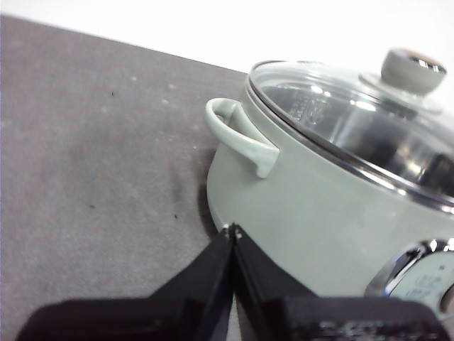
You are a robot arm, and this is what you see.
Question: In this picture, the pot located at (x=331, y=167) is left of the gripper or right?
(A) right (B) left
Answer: A

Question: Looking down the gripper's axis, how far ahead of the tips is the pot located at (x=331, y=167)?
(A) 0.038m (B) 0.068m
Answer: B

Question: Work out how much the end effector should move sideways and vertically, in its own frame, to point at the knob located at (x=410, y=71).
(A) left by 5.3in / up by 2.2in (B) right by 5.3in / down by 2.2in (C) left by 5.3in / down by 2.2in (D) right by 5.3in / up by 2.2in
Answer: D

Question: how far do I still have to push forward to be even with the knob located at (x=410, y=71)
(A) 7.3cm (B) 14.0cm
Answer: B

